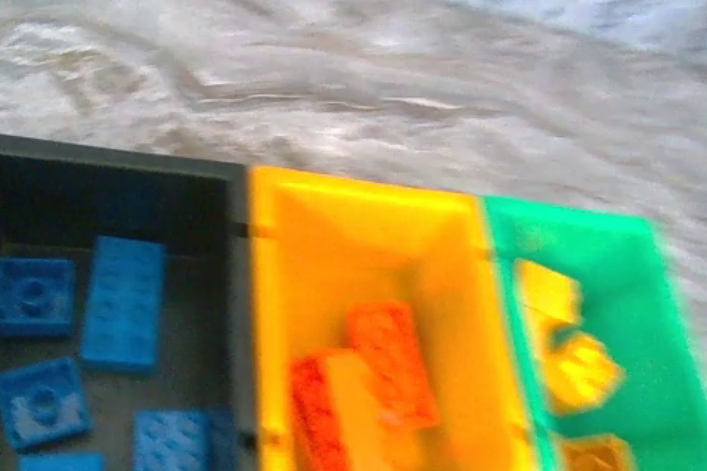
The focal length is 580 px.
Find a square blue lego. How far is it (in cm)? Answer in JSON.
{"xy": [42, 403], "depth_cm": 24.8}
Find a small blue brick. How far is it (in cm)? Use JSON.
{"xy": [170, 440], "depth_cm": 26.1}
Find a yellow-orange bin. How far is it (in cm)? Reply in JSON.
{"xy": [337, 242], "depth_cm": 31.5}
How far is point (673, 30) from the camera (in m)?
0.537
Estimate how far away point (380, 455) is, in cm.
25.2
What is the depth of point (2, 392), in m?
0.245
